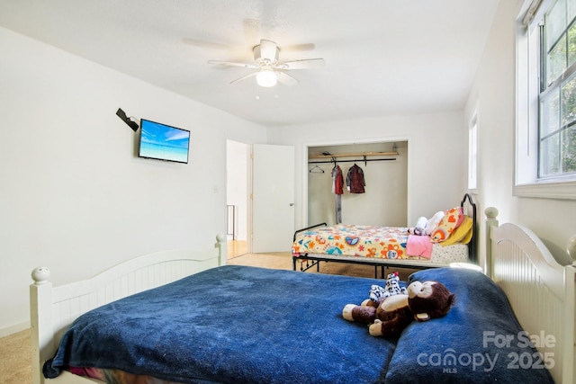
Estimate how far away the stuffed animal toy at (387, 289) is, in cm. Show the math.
Endpoints: (367, 299), (406, 286)
Physical size ≈ 21.5 cm
Size in pixels = √((406 - 367)² + (299 - 286)²) = 41 px
Focal length ≈ 300 px
Depth = focal length × physical size / size in pixels = 300 × 21.5 / 41 = 157.3 cm
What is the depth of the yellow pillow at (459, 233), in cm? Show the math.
Endpoints: (471, 217), (444, 246)
Physical size ≈ 39.5 cm
Size in pixels = √((471 - 444)² + (246 - 217)²) = 40 px
Depth = focal length × physical size / size in pixels = 300 × 39.5 / 40 = 296.2 cm
